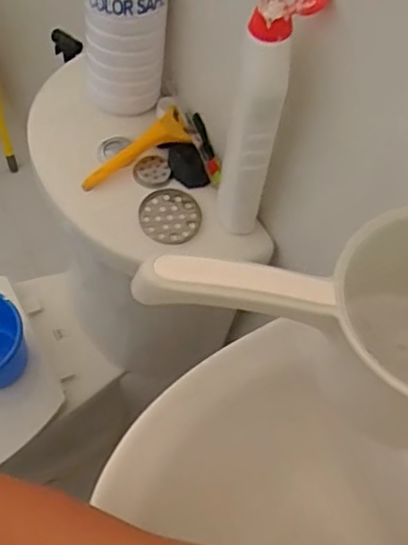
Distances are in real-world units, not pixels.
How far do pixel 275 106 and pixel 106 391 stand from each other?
1.928 ft

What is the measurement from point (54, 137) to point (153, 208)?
18.4 cm

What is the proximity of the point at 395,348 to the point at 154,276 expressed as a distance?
0.23 metres

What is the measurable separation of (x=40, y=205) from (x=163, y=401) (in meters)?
1.33

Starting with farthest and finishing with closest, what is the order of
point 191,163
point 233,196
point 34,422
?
point 34,422, point 191,163, point 233,196

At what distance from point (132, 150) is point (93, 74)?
0.11 metres

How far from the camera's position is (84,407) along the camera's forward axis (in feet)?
3.10

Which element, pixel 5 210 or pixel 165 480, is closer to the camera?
pixel 165 480

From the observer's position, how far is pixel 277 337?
1.541ft

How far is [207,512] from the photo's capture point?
0.46 metres

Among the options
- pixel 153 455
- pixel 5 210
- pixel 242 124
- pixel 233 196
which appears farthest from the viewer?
pixel 5 210

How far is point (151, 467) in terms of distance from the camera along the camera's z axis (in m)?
0.45

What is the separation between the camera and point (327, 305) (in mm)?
362

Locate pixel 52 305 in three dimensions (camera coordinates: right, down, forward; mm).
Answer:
(-277, 60, 1043)

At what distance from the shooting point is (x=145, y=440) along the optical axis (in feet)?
1.45

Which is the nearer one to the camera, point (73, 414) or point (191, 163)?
point (191, 163)

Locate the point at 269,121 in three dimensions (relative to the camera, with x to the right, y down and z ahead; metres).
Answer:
(0.057, -0.134, 0.545)

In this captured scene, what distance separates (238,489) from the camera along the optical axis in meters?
0.47

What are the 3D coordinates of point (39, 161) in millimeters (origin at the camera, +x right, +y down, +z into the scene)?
(-216, -145, 761)

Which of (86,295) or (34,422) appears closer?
(34,422)

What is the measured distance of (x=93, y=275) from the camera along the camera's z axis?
1.04 m

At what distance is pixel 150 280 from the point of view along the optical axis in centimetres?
33.8

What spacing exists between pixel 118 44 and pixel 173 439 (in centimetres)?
46.1
